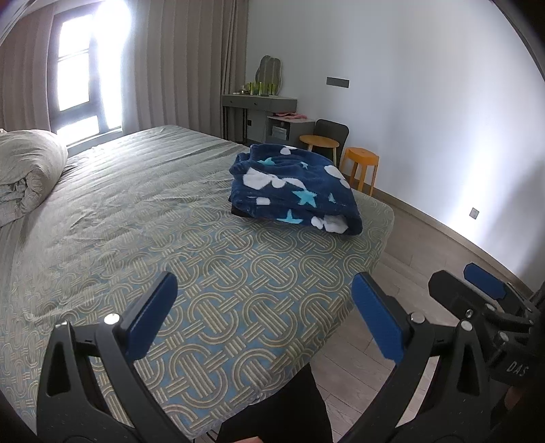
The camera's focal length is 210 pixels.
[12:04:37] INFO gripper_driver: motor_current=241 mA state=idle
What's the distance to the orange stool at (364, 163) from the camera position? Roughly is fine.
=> 1.4 m.
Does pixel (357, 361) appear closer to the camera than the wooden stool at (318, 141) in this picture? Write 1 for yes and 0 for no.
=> 1
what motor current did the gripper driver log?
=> 241 mA
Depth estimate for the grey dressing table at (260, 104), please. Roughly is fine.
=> 2.0 m.
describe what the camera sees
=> A wide-angle view of a bedroom with a large patterned bed, a bundle of dark fabric on it, a desk and stools at the back, curtains by a bright window, and black gripper parts in the foreground.
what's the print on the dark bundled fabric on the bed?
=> It has white and light blue stars on a navy background.
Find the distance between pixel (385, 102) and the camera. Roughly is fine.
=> 1.4 m.
